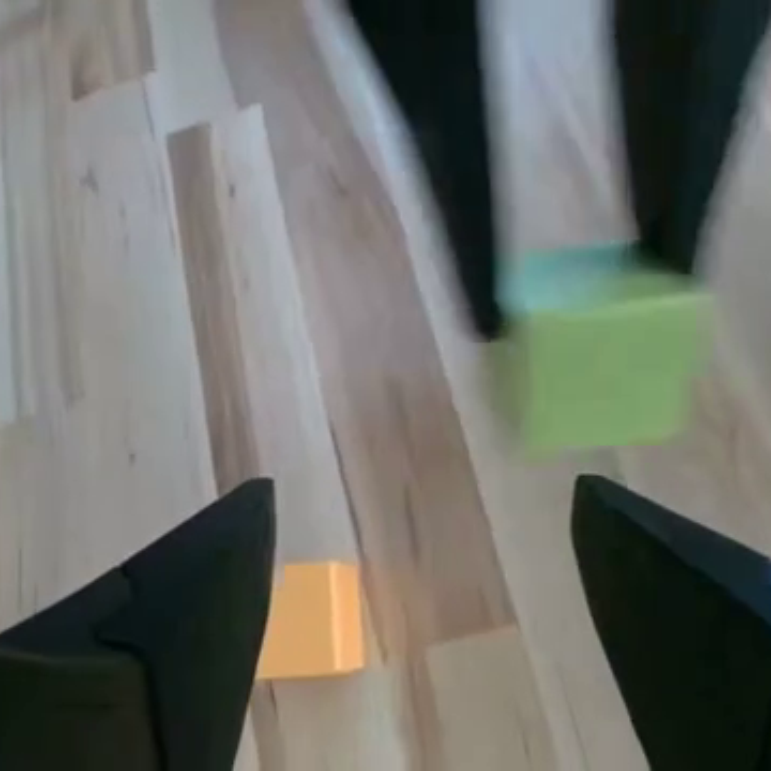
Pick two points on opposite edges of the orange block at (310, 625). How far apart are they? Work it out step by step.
Actual size ≈ 3.0 cm
Edges: (310, 564), (310, 675)
Apparent size = 675 - 564 = 111 px
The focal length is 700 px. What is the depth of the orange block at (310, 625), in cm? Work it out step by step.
Distance from the camera = focal length × actual size / apparent size = 700 × 3.0 / 111 = 18.9 cm
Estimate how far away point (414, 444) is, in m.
0.233
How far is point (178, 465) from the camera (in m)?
0.249
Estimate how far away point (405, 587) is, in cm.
21.9
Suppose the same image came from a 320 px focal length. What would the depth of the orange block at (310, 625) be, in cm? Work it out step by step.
Distance from the camera = focal length × actual size / apparent size = 320 × 3.0 / 111 = 8.6 cm
